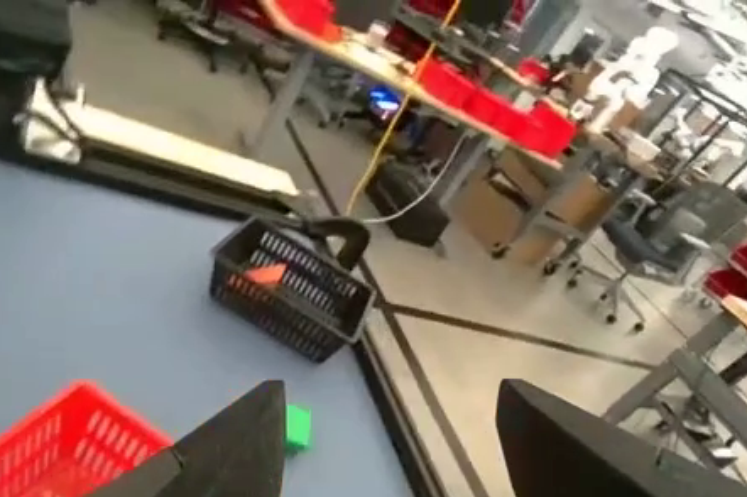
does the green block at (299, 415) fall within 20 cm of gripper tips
No.

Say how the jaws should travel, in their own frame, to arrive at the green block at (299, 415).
4.1 cm to the left; 17.6 cm down; 28.0 cm forward.

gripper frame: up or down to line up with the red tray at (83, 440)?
Down.

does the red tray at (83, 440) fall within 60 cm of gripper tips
Yes.

